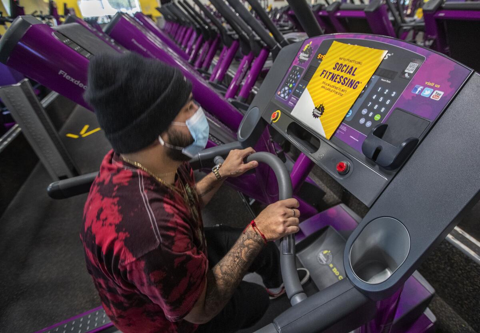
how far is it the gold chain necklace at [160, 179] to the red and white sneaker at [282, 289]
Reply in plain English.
My estimate is 72.8 cm.
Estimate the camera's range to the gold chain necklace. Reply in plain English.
Approximately 74.9 cm.
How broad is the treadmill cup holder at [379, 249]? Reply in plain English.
Just about 10.6 cm.
